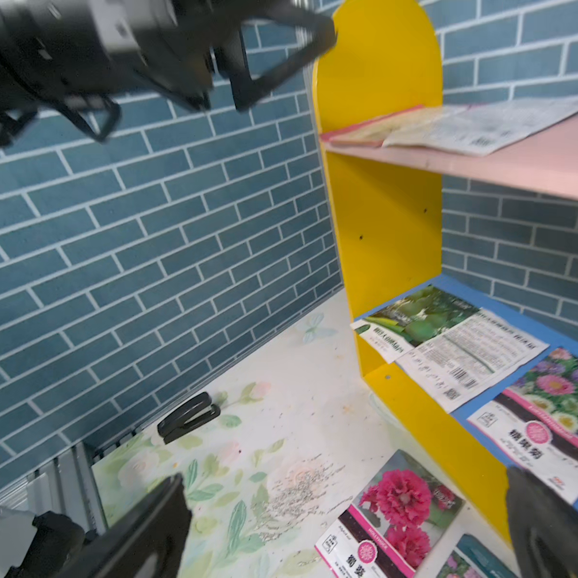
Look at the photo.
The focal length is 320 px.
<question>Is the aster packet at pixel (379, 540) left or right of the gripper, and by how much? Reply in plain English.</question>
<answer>To line the gripper up with the aster packet at pixel (379, 540), it needs to move 2.0in right.</answer>
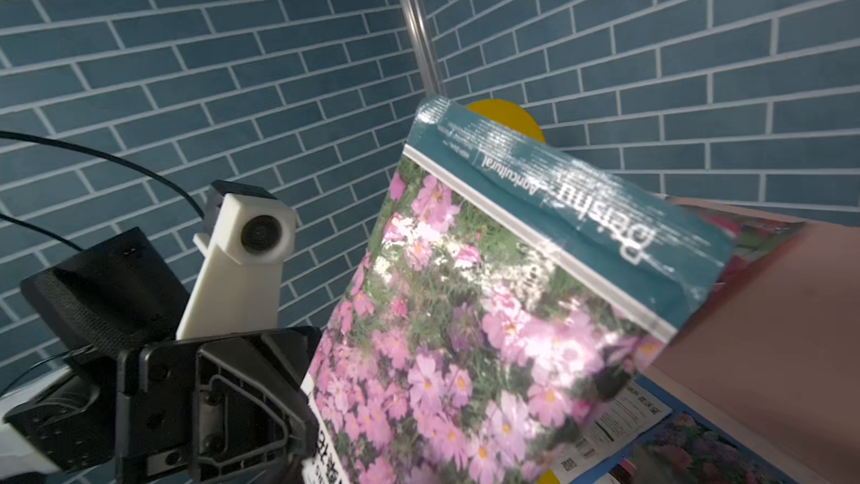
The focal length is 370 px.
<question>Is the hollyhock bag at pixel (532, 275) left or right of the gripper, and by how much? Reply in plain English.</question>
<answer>To line the gripper up with the hollyhock bag at pixel (532, 275), it needs to move 0.8in right.</answer>
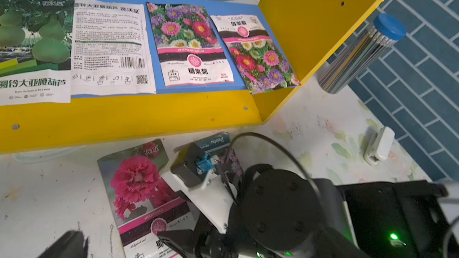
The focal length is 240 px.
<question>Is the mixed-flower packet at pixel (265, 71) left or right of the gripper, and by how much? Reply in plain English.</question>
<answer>To line the gripper up with the mixed-flower packet at pixel (265, 71), it needs to move 4.5in right.</answer>
